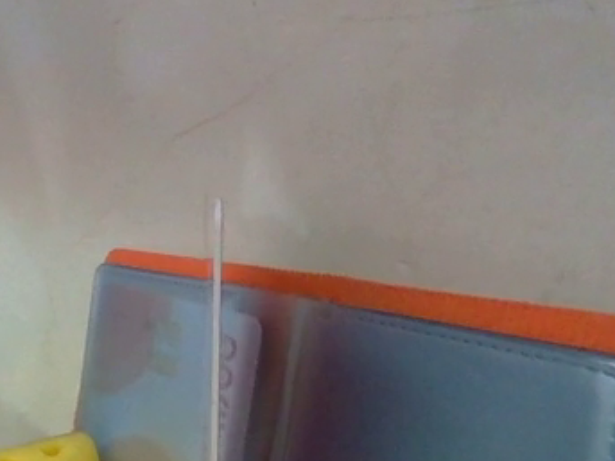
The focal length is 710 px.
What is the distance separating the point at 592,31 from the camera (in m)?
0.109

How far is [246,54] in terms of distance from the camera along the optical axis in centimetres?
15.5

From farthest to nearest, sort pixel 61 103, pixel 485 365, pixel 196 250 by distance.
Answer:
pixel 61 103 > pixel 196 250 > pixel 485 365

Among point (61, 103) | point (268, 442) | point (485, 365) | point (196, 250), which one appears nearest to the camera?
point (485, 365)

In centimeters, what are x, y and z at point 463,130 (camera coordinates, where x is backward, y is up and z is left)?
(-11.9, 1.6, -2.4)

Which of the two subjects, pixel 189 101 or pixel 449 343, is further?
pixel 189 101

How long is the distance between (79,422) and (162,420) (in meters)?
0.033

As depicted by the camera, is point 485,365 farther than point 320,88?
No

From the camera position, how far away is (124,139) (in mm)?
181

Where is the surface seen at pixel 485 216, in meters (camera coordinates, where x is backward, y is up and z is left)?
(-0.114, 0.002, -0.027)

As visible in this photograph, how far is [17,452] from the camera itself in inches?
5.44

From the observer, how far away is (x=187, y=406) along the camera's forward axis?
0.139 metres

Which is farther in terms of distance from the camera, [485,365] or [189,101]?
[189,101]

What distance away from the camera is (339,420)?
0.114 metres

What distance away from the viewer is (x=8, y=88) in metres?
0.228

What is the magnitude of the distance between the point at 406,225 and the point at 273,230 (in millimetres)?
30

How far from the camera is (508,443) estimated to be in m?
0.095

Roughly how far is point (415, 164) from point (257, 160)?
0.123ft

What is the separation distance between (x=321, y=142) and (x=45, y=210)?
104 millimetres

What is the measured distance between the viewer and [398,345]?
0.108m

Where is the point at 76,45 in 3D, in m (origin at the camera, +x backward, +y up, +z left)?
(-0.202, 0.053, 0.067)

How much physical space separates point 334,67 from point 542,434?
0.253ft
